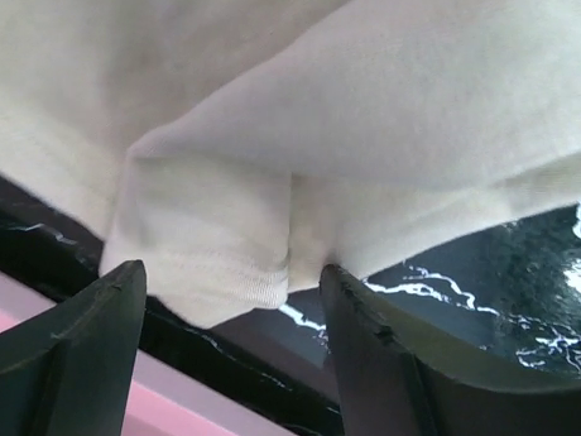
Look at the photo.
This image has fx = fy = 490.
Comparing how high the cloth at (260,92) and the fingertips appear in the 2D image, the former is higher.
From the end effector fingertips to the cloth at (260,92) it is 6.1 centimetres.
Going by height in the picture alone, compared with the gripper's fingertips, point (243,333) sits lower.
